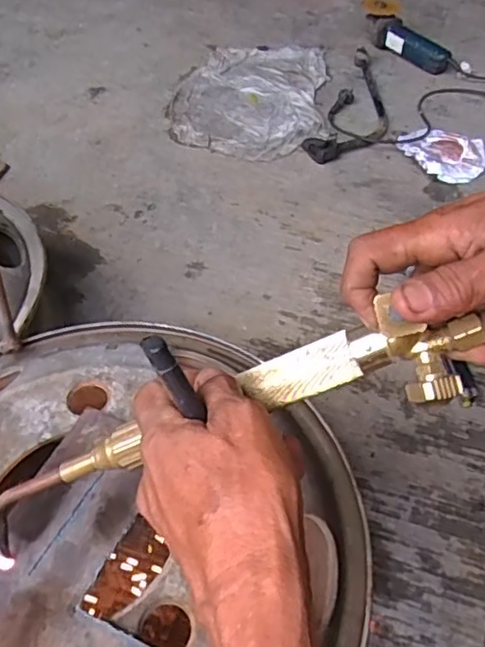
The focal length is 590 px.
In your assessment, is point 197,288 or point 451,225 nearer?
point 451,225

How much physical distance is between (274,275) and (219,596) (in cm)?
72.7

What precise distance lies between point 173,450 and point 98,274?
2.334 ft

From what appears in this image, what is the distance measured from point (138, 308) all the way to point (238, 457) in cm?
66.2

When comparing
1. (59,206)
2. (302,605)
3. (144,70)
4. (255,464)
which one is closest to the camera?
(302,605)

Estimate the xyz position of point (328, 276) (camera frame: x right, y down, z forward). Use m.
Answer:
(0.137, -0.077, 0.936)

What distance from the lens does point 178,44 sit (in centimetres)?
157.4

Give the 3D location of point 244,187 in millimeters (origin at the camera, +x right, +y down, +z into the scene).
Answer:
(4, -257, 1094)

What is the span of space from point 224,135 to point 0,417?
2.842 ft

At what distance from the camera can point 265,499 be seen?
25.3cm

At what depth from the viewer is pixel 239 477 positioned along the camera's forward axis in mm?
260

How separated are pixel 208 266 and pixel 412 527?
0.487m

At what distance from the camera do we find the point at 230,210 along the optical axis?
1.054 m

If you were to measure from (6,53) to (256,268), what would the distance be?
109.5cm

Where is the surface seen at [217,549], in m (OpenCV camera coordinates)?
(-0.010, 0.089, 0.248)

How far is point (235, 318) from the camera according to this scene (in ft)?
2.879

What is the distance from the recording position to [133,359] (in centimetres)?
57.1

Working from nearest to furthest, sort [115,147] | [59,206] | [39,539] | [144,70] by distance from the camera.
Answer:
[39,539], [59,206], [115,147], [144,70]

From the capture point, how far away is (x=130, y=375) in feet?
1.805

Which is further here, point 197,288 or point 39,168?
point 39,168

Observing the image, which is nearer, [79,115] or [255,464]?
[255,464]

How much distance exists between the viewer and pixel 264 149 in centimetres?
118.7

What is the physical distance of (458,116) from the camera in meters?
1.294
